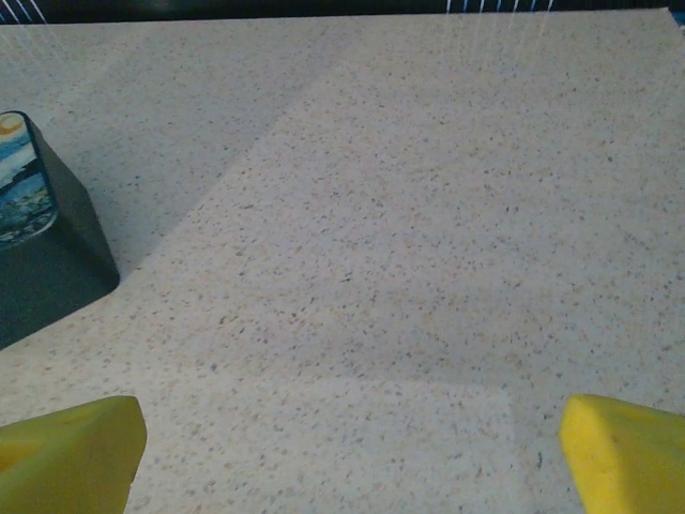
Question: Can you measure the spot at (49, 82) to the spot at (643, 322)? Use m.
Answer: Roughly 0.579 meters.

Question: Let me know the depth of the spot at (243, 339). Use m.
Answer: It's 0.268 meters away.

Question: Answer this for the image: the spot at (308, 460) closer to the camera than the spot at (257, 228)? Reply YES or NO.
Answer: YES

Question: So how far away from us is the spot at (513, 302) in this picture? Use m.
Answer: It's 0.269 meters away.

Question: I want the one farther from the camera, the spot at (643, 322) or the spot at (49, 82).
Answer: The spot at (49, 82).

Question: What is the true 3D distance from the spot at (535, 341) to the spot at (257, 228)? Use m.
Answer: 0.206 meters or so.

